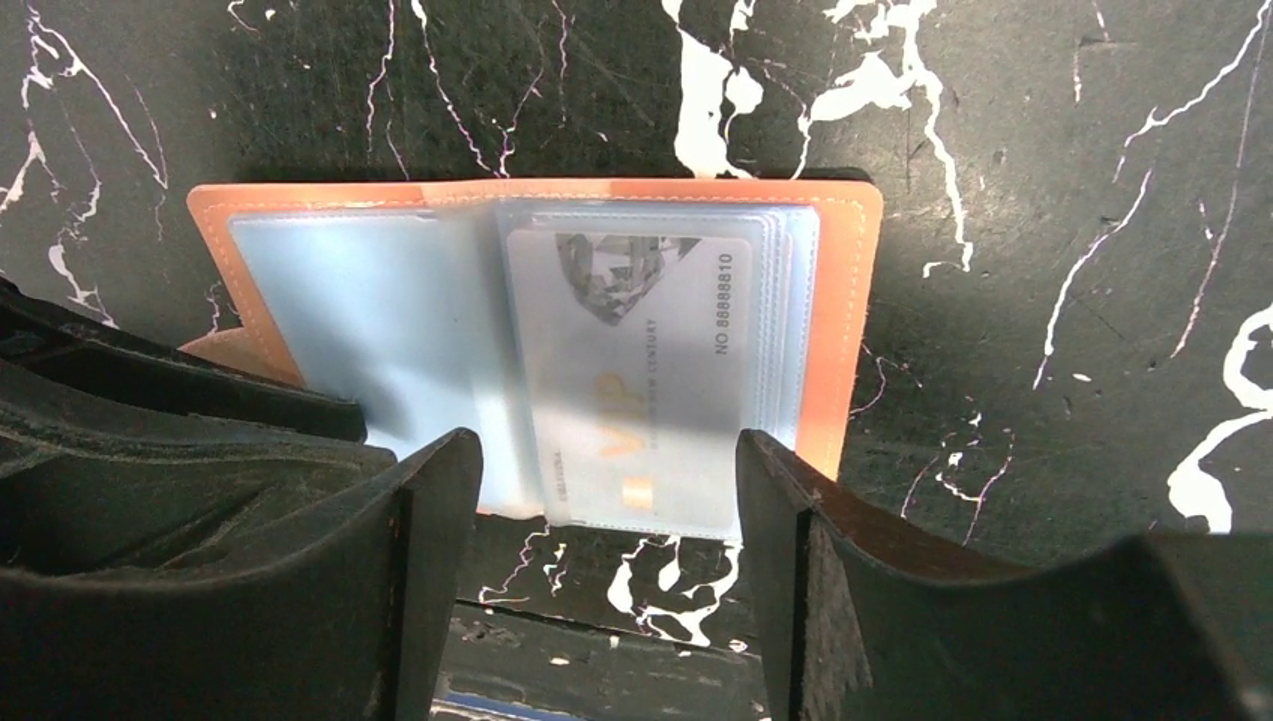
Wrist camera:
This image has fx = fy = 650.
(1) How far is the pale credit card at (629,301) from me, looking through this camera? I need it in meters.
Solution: around 0.147 m
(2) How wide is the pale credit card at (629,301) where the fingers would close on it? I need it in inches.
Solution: around 2.2 in
